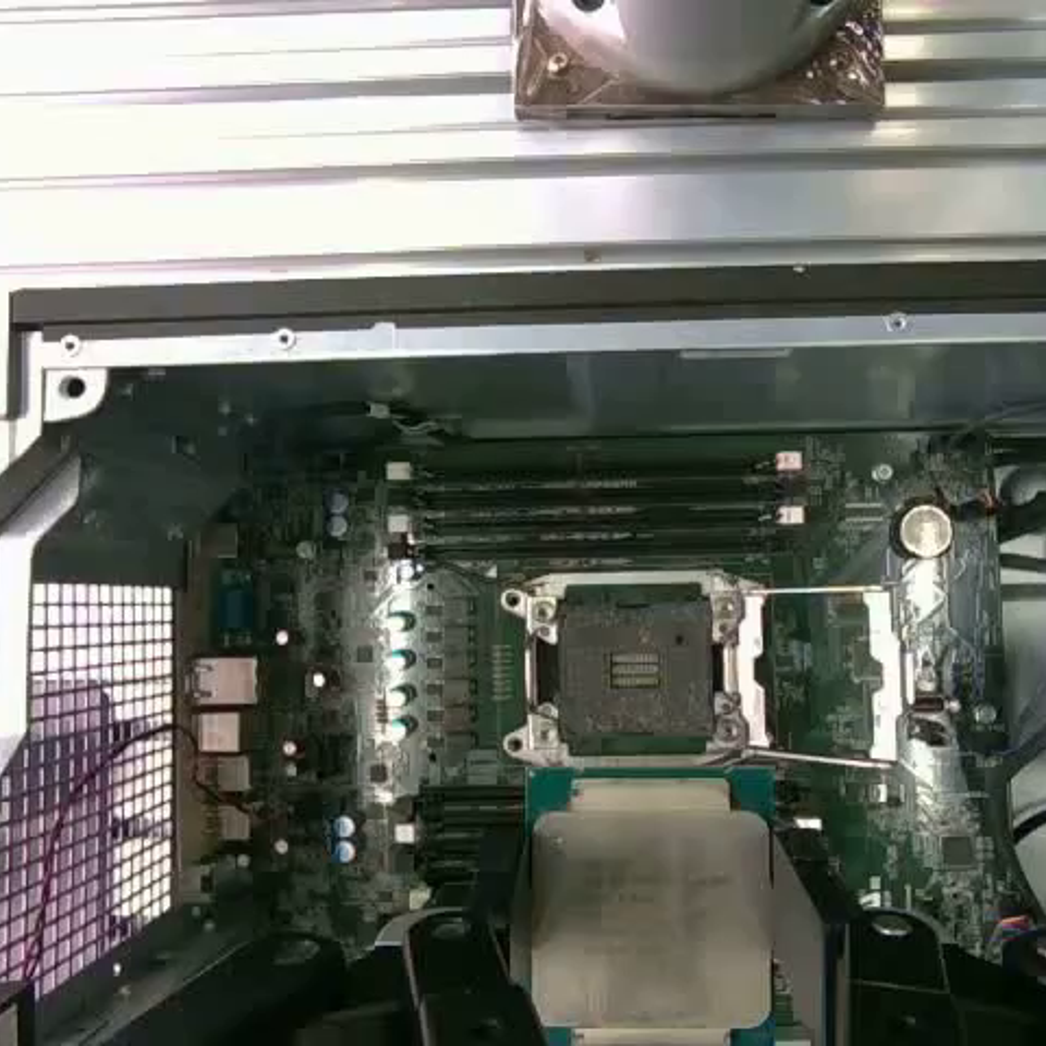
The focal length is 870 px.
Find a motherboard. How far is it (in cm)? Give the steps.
Position in the image: (463, 615)
Edges: (197, 692), (1001, 692)
Span in the image = 1001 - 197 = 804 px
True span ≈ 30.1 cm
Distance from the camera = focal length · true span / span in the image = 870 · 30.1 / 804 = 32.6 cm
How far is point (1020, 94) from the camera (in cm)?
37.1
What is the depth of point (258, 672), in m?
0.314
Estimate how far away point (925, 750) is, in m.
0.332
